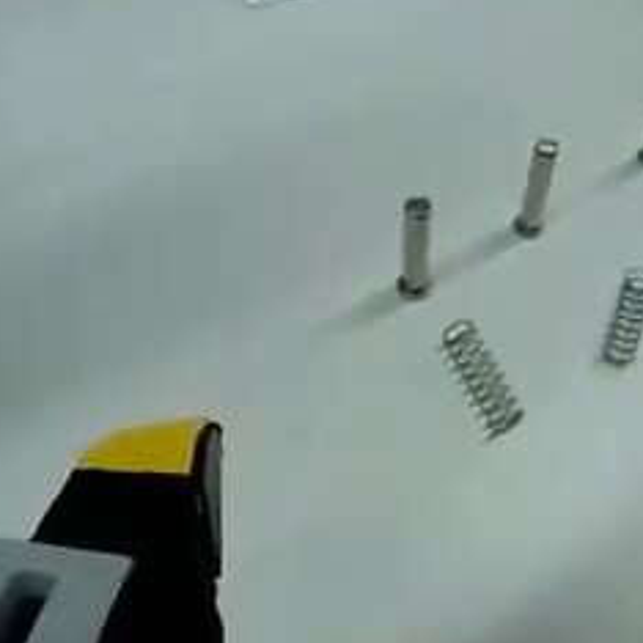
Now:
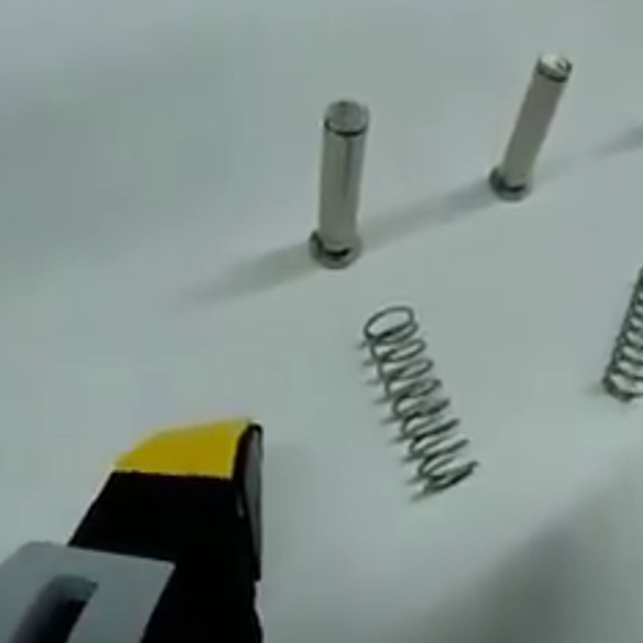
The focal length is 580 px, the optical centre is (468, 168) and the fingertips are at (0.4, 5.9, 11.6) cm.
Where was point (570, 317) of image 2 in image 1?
[577, 314]
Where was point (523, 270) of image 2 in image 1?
[543, 286]
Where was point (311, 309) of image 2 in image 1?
[402, 333]
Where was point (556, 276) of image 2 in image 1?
[566, 287]
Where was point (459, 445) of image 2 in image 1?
[511, 401]
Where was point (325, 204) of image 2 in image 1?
[407, 260]
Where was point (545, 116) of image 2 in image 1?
[545, 182]
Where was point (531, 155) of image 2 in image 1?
[540, 205]
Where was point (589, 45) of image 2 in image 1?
[582, 98]
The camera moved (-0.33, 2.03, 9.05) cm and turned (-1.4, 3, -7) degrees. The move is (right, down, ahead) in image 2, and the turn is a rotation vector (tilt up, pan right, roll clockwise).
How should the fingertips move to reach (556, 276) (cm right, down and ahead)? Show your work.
Match in image 1: (566, 287)
Lens distortion: small
With the camera's turn undone = (566, 287) rotated by (1.4, -3, 7) degrees = (521, 281)
Shift in x = 521 − 556 = -35 px
Pixels from centre = 521 − 468 = 53 px
Depth = (focal length × move right − pixels from centre × move ahead) / shift = (580 × (-0.33) − 53 × 9.05) / (-35) = (-191.4 − 479.65) / (-35) = -671.05 / (-35) = 19.2 cm
Right of the camera = (x − centre x) × depth / focal length = (556 − 468) × 19.2 / 580 = 2.9 cm
Down from the camera = (y − centre y) × depth / focal length = (276 − 168) × 19.2 / 580 = 3.6 cm
Offset = (right, down, depth) − fingertips = (2.9, 3.6, 19.2) − (0.4, 5.9, 11.6) = (2.5, -2.3, 7.6) cm
Between the fingers? no
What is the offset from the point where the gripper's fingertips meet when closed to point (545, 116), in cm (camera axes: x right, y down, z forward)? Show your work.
Match in image 1: (545, 182)
Lens distortion: small
With the camera's turn undone = (545, 182) rotated by (1.4, -3, 7) degrees = (513, 175)
Shift in y = 175 − 116 = 59 px
Pixels from centre = 175 − 168 = 7 px
Depth = (focal length × move down − pixels from centre × move ahead) / shift = (580 × 2.03 − 7 × 9.05) / 59 = (1177.4 − 63.35) / 59 = 1114.05 / 59 = 18.9 cm
Right of the camera = (x − centre x) × depth / focal length = (545 − 468) × 18.9 / 580 = 2.5 cm
Down from the camera = (y − centre y) × depth / focal length = (116 − 168) × 18.9 / 580 = -1.7 cm
Offset = (right, down, depth) − fingertips = (2.5, -1.7, 18.9) − (0.4, 5.9, 11.6) = (2.1, -7.6, 7.3) cm
Between the fingers? no
